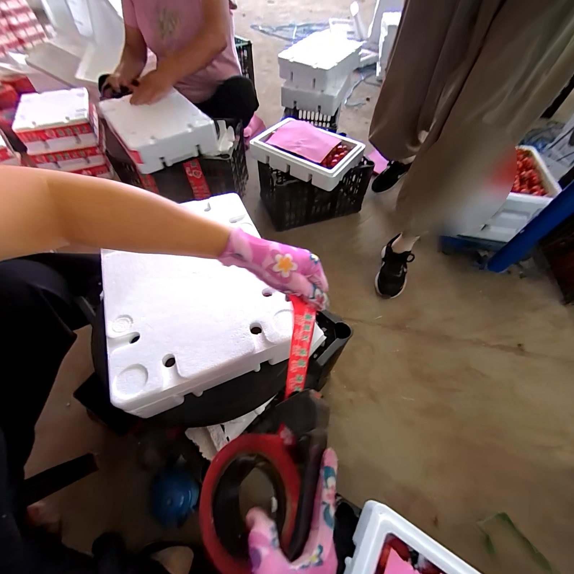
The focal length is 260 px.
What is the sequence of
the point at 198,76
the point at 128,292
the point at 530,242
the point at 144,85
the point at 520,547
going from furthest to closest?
the point at 198,76, the point at 144,85, the point at 530,242, the point at 520,547, the point at 128,292

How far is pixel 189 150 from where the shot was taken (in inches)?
32.39

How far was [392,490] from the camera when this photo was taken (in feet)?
1.899

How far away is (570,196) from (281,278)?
832 millimetres

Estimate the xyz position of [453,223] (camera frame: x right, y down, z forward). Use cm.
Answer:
(50.4, -19.2, 78.8)

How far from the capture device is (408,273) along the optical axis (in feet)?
3.152

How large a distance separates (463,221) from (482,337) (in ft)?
1.249

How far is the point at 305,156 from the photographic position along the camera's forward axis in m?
0.882

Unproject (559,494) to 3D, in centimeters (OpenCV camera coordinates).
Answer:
(64.5, 49.0, 61.5)

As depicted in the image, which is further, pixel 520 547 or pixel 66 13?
pixel 66 13

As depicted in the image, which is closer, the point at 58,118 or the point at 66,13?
the point at 58,118

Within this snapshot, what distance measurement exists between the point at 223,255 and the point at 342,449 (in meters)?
0.605

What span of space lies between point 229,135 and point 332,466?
1.126 m

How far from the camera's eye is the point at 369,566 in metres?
0.338

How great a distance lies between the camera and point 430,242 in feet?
3.473

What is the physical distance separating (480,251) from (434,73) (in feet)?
1.968

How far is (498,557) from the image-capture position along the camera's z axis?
525 millimetres

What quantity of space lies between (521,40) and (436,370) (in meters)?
0.754

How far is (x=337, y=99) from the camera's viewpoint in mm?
1208

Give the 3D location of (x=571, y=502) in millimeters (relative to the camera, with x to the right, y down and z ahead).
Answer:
(663, 503, 606)

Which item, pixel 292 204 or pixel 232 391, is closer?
pixel 232 391

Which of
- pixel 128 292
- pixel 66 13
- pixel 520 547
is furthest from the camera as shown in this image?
pixel 66 13

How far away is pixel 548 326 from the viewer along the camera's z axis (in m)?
0.871
